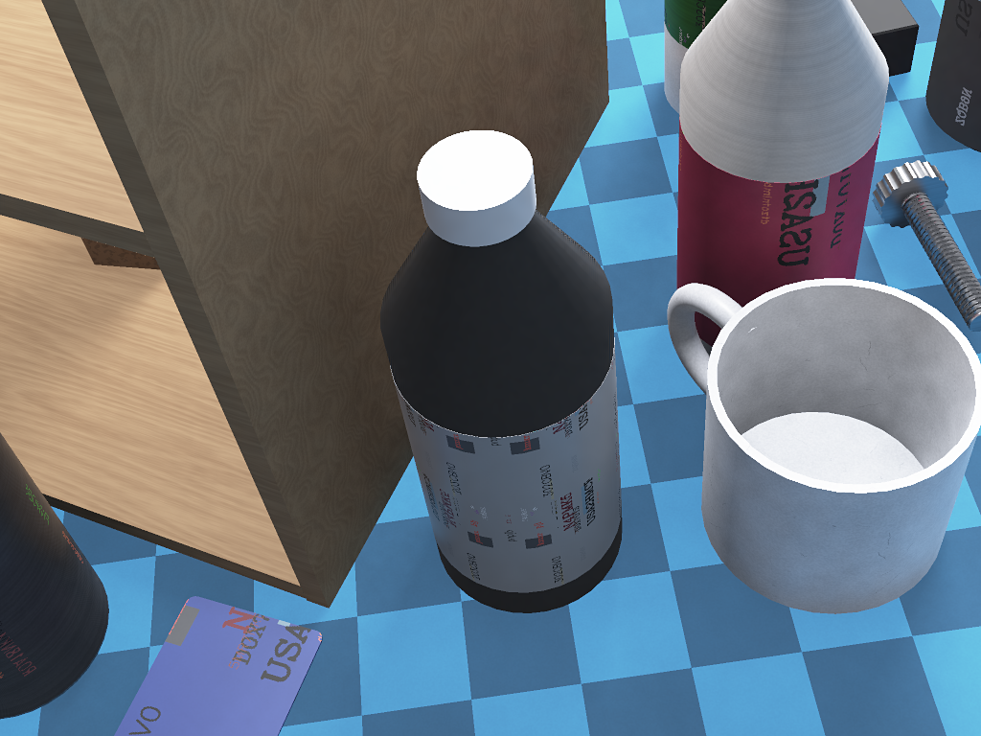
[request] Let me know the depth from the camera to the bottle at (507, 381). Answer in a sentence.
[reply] The distance from the camera to the bottle at (507, 381) is 35.4 centimetres.
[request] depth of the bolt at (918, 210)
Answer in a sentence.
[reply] From the lens, the bolt at (918, 210) is about 52.5 centimetres away.
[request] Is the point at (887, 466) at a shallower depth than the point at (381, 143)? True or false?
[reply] false
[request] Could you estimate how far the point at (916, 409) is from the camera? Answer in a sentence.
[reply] The range from the camera to the point at (916, 409) is 45.5 centimetres.
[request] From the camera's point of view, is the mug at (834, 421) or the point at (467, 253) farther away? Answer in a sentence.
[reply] Of the point at (467, 253) and the mug at (834, 421), the more remote from the camera is the mug at (834, 421).
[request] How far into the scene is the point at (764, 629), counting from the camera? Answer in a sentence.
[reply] Measured from the camera, the point at (764, 629) is 43.9 centimetres away.
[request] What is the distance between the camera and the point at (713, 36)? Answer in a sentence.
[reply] The camera depth at the point at (713, 36) is 41.4 centimetres.
